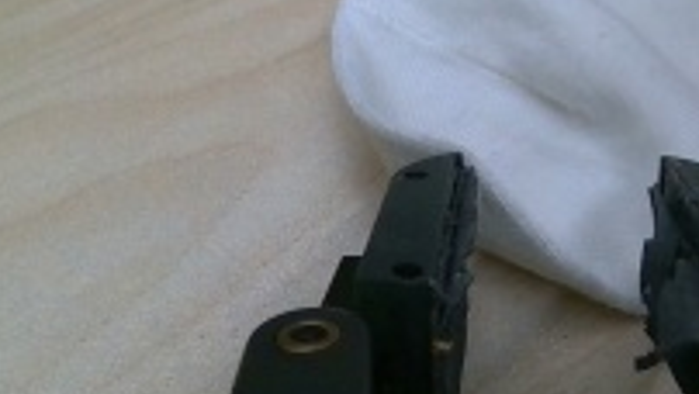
Prompt: Not the pixel distance, the real one: how far is point (167,236) from point (572,285)?
Response: 61 mm

Prompt: Please tell me the depth of point (648,57) as seen from the camera.
Response: 107 mm

Prompt: What is the true 3D distance from point (531,354) to point (413,250)?
Response: 42 mm

Prompt: Guess how far point (572,285) is from the lens.
Response: 99 mm

